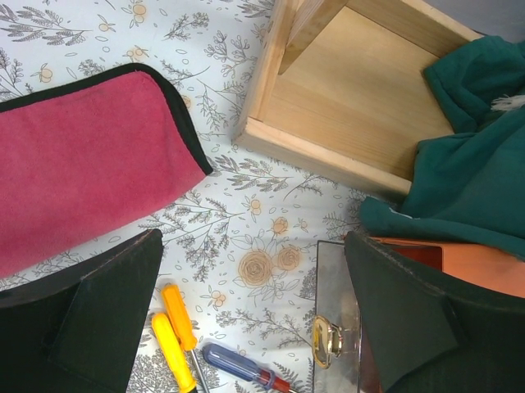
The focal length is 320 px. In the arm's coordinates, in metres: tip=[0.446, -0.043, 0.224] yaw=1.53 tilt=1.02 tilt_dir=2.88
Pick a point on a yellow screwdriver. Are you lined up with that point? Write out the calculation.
Yellow screwdriver: pixel (181, 322)
Going straight down, the gripper lands at: (193, 235)
Error right in the picture ~ -0.010 m
Error up in the picture ~ -0.086 m
Picture right, in the arm's axes = (cos(yaw), sin(yaw)) = (cos(1.53), sin(1.53)) = (0.041, 0.999)
Picture up, in the arm's axes = (-sin(yaw), cos(yaw)) = (-0.999, 0.041)
Move = error right * picture right + error up * picture up = -0.010 * (0.041, 0.999) + (-0.086) * (-0.999, 0.041) = (0.086, -0.014) m
Target = tip + move = (0.446, -0.043) + (0.086, -0.014) = (0.532, -0.057) m
Length of the move = sqrt(0.086**2 + (-0.014)**2) = 0.087 m
Lined up (within 0.02 m)? 0.087 >= 0.02, so no
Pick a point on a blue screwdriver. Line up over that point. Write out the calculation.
Blue screwdriver: pixel (221, 358)
Going straight down, the gripper lands at: (193, 235)
Error right in the picture ~ 0.030 m
Error up in the picture ~ -0.126 m
Picture right, in the arm's axes = (cos(yaw), sin(yaw)) = (cos(1.53), sin(1.53)) = (0.041, 0.999)
Picture up, in the arm's axes = (-sin(yaw), cos(yaw)) = (-0.999, 0.041)
Move = error right * picture right + error up * picture up = 0.030 * (0.041, 0.999) + (-0.126) * (-0.999, 0.041) = (0.127, 0.025) m
Target = tip + move = (0.446, -0.043) + (0.127, 0.025) = (0.573, -0.018) m
Length of the move = sqrt(0.127**2 + 0.025**2) = 0.129 m
Lined up to begin with (within 0.02 m)? 0.129 >= 0.02, so no
